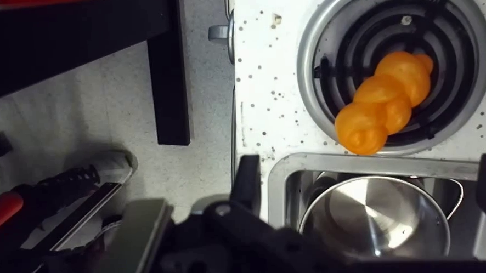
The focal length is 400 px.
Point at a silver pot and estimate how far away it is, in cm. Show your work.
Pixel: (374, 217)
Edge pixels: (302, 217), (445, 216)
Span in pixels = √((445 - 302)² + (217 - 216)²) = 143 px
Real span ≈ 12.5 cm
Distance from the camera = focal length × real span / span in pixels = 400 × 12.5 / 143 = 35.0 cm
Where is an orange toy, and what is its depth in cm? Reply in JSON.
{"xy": [384, 95], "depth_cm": 25.9}
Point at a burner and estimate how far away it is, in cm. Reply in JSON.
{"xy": [462, 63], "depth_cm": 27.5}
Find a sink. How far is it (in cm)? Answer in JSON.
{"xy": [423, 168], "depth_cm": 31.6}
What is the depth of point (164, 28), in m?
0.82
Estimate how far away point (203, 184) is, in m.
1.02
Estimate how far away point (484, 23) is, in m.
0.27
